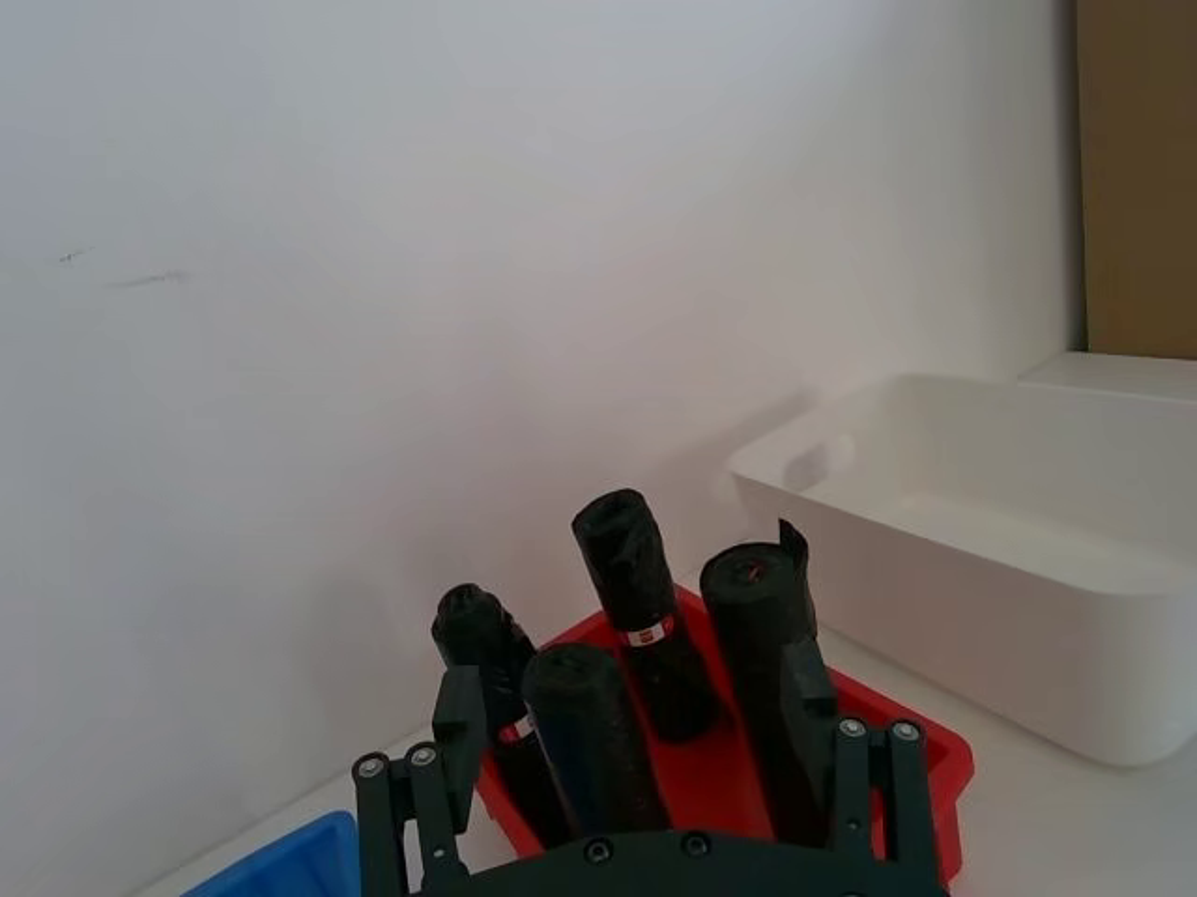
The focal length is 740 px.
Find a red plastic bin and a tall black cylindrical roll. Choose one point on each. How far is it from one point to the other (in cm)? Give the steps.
Red plastic bin: pixel (707, 802), depth ≈ 40.6 cm
Tall black cylindrical roll: pixel (618, 533), depth ≈ 38.9 cm
Gap in the image plane ≈ 16.0 cm
Depth gap = 40.6 - 38.9 = 1.7 cm
Straight-line distance = √(gap in the image plane² + depth gap²) = √(16.0² + 1.7²) = 16.1 cm
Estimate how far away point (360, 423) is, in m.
0.478
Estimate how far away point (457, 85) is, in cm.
47.0
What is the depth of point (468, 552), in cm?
53.1
